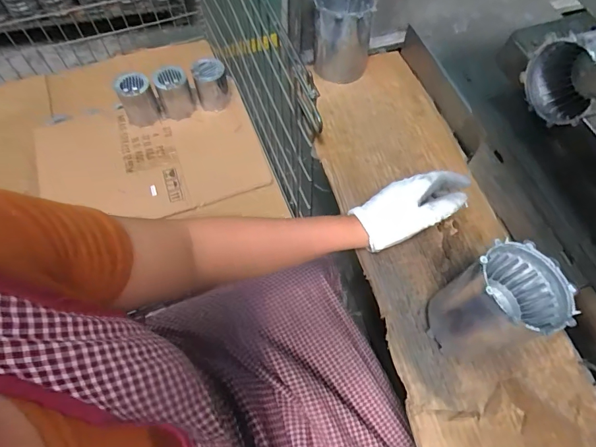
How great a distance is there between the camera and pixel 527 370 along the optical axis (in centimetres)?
44.5

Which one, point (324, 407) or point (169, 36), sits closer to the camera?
point (324, 407)

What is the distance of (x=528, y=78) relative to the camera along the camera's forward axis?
1.545ft

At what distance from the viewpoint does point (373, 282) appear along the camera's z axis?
1.623ft

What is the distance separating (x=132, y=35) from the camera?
1794 mm

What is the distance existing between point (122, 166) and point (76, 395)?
0.891 meters

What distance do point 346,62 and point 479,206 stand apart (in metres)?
0.302

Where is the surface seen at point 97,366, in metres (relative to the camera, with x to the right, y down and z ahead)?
(-0.132, 0.094, 0.259)

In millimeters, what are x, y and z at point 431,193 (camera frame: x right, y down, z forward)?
(158, -36, 468)

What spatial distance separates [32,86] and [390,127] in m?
1.336

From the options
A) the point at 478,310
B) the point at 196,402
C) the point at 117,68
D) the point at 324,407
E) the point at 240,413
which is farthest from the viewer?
the point at 117,68

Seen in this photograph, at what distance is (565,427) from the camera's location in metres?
0.418

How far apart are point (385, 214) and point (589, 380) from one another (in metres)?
0.294

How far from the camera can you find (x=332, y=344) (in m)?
0.650

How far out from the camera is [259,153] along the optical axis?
1150 millimetres

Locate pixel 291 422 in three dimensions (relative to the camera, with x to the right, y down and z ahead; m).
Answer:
(-0.009, 0.272, 0.541)

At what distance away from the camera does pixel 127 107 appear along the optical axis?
104.0cm

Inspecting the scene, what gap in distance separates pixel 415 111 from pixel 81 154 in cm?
88.6

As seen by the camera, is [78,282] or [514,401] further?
[514,401]

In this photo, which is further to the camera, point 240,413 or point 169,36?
point 169,36

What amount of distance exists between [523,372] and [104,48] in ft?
6.150

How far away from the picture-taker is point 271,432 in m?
0.516

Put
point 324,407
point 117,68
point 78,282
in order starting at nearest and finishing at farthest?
1. point 78,282
2. point 324,407
3. point 117,68
